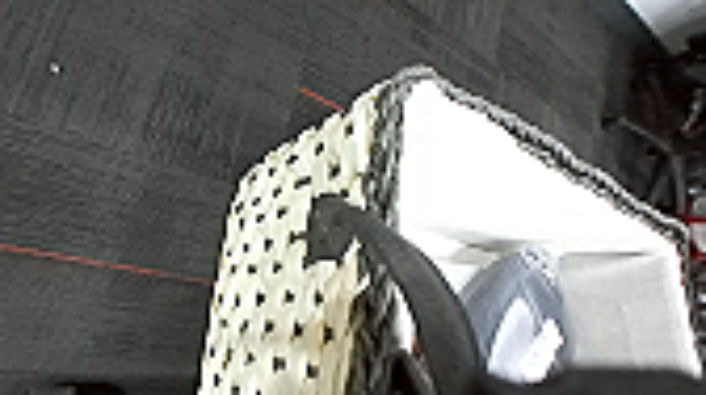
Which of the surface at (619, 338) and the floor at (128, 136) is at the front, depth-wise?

surface at (619, 338)

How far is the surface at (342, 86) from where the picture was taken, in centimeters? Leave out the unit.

88.8

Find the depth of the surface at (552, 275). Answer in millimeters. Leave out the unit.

393

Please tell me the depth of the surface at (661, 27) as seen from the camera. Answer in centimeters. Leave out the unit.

165.0

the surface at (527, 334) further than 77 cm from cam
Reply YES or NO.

NO.

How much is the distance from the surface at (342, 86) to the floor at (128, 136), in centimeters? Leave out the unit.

46.9

